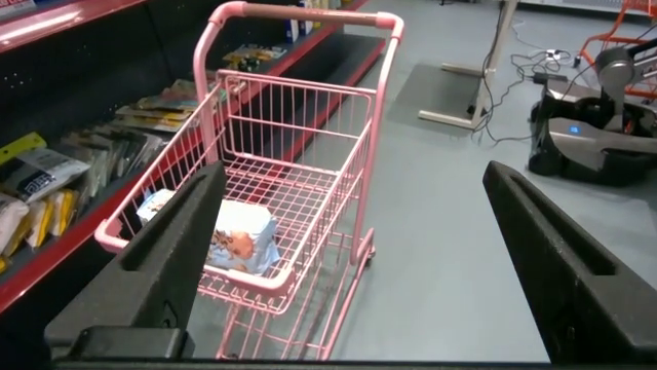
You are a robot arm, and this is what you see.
[INFO] depth to the white pack near (241,236) (m): 0.54
[INFO] the spot at pixel (152,101) camera range (m): 1.16
[INFO] line length the white pack near (241,236) to the spot at pixel (466,117) (m): 1.76
[INFO] depth at the spot at pixel (607,202) (m): 1.45
[INFO] depth at the spot at pixel (102,95) (m): 1.05
